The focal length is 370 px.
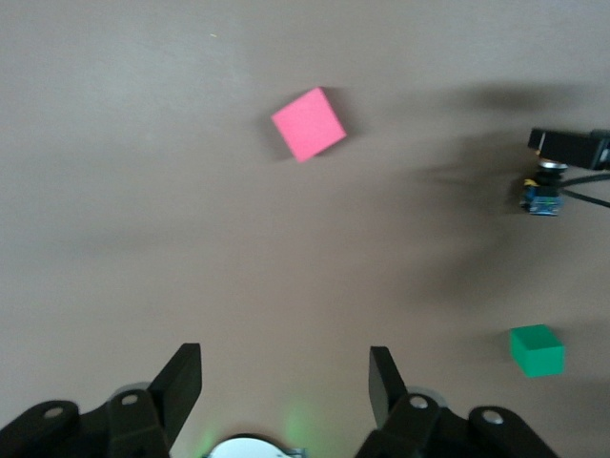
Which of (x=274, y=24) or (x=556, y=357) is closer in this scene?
(x=274, y=24)

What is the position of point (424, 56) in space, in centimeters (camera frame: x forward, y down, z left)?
(42.1, -20.2, -13.4)

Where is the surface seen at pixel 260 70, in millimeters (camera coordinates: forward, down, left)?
(433, -192, 56)

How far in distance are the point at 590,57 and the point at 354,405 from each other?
58.6 cm

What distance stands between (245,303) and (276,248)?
10.5 cm

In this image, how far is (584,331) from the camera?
0.55 meters

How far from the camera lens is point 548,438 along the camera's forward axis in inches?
25.08

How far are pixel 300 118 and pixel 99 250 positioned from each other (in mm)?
354

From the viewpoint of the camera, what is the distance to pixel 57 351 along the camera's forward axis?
0.60 m

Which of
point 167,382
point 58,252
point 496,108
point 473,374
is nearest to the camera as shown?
point 167,382

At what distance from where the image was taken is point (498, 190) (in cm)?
47.7

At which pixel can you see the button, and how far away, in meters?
[543, 197], 0.450 meters

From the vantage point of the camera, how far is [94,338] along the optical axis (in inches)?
23.21

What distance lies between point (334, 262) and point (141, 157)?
0.960 ft

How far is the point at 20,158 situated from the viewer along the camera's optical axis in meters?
0.48

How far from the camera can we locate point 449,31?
0.41 metres

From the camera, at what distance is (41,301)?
22.33 inches

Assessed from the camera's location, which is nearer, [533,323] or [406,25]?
[406,25]
